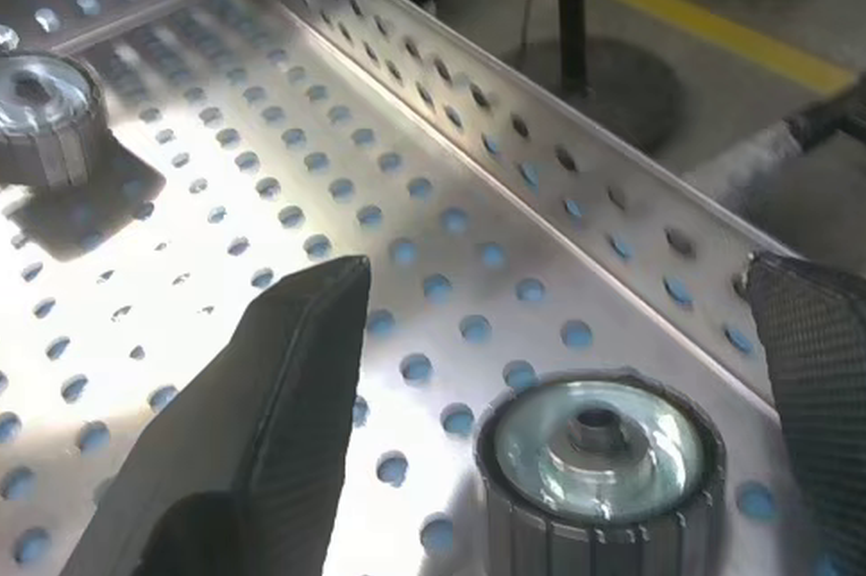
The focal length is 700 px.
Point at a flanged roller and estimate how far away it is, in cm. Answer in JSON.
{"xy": [29, 111], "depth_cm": 18.6}
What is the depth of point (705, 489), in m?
0.09
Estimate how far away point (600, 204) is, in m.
0.15
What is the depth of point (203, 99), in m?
0.22
